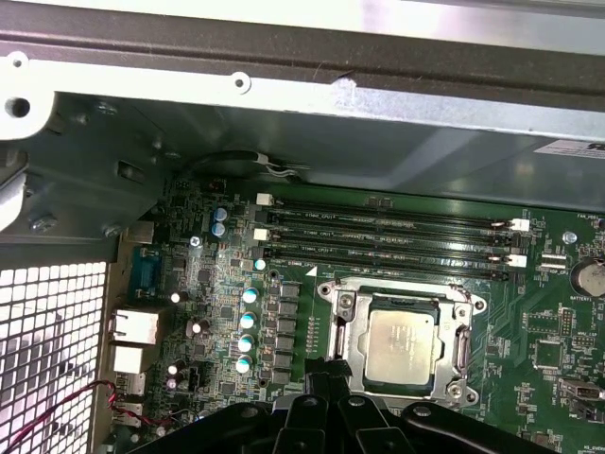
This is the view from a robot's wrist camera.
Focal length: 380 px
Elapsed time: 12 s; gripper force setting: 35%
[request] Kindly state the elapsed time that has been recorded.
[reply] 12 seconds
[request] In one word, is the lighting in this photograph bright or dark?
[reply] Bright
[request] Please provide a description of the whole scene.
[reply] The inside of a metal computer case is shown, with a green circuit board fitted with a processor in a metal socket, memory slots, and numerous small components. A metal grille and connector ports appear on the left, and a black gripper extends into view from the bottom edge.
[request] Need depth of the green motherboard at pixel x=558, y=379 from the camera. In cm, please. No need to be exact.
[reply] 22
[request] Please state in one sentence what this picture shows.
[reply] The picture shows a black gripper positioned over a green circuit board inside an open computer case.
